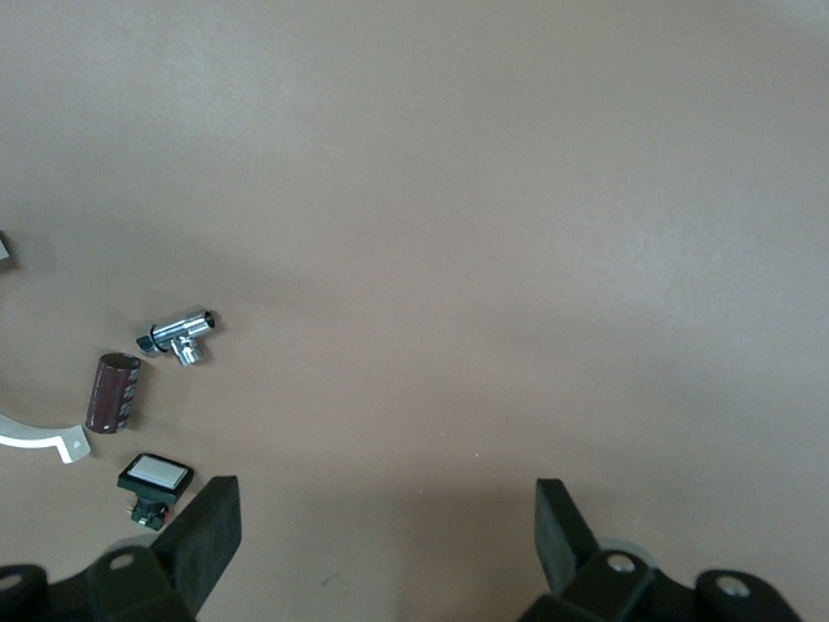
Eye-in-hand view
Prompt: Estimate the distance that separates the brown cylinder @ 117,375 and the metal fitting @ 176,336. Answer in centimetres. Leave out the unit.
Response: 6

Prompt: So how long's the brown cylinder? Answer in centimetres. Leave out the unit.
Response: 7

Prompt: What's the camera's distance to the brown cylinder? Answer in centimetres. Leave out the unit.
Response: 40

